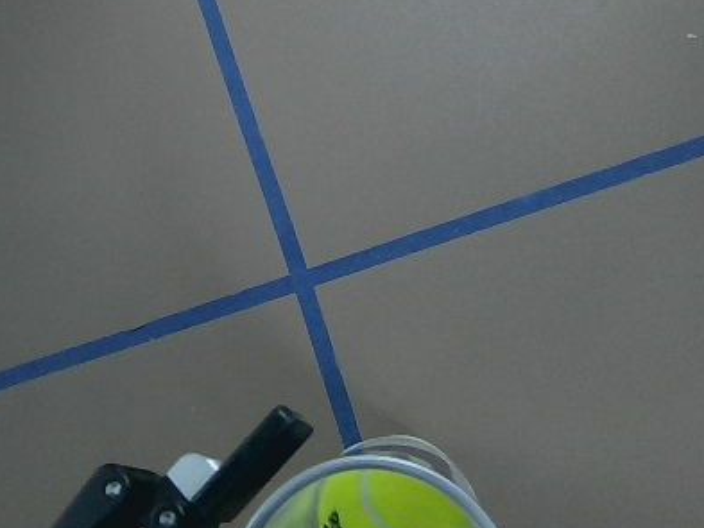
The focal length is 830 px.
viewer distance to pixel 180,496: 224 mm
point-to-point distance pixel 454,99–pixel 484,391: 156 mm
sensor-to-pixel 441,366 distance: 433 mm
distance pixel 446,444 to pixel 357,154: 159 mm
lens-to-pixel 454,99 distance: 452 mm
pixel 180,496 ↔ pixel 309,360 distance: 216 mm
pixel 357,154 distance from lens: 452 mm
